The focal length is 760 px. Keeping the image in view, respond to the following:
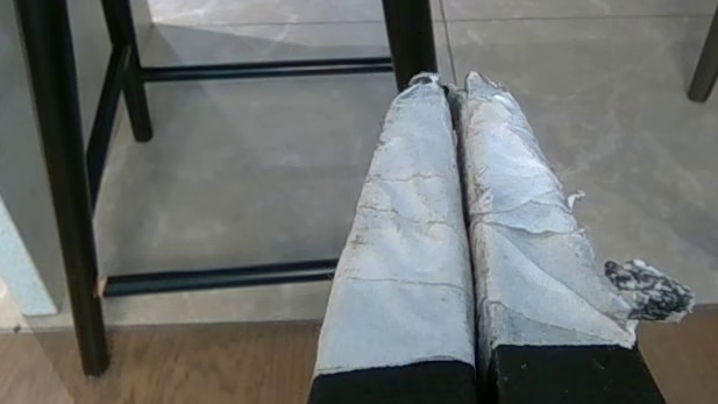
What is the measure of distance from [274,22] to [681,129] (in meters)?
0.706

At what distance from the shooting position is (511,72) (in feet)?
4.045

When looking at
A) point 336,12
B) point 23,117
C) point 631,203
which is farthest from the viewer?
point 336,12

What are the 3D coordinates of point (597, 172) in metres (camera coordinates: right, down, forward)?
(0.341, -0.043, 1.069)

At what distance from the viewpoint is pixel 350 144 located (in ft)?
3.665

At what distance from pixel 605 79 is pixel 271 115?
545mm

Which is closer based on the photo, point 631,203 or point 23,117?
point 23,117

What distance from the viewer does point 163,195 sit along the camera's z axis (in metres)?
1.053

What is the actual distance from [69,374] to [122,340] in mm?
67

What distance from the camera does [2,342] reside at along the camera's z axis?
89.8 centimetres

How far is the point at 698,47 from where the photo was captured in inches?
49.99

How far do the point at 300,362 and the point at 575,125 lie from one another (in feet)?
1.836

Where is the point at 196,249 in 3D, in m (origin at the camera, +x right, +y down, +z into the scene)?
(-0.210, 0.060, 0.989)

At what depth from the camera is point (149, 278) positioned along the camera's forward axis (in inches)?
31.05

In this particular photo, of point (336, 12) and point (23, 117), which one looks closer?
point (23, 117)

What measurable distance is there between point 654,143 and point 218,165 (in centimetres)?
64.4

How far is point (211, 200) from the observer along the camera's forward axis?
3.429 feet

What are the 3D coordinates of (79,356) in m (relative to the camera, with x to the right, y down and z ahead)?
(-0.318, 0.175, 0.883)

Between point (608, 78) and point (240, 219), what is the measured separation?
63.9 centimetres

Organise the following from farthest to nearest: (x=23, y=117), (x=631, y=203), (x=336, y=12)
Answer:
(x=336, y=12), (x=631, y=203), (x=23, y=117)

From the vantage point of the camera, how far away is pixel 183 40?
51.26 inches

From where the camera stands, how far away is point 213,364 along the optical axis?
0.879 meters
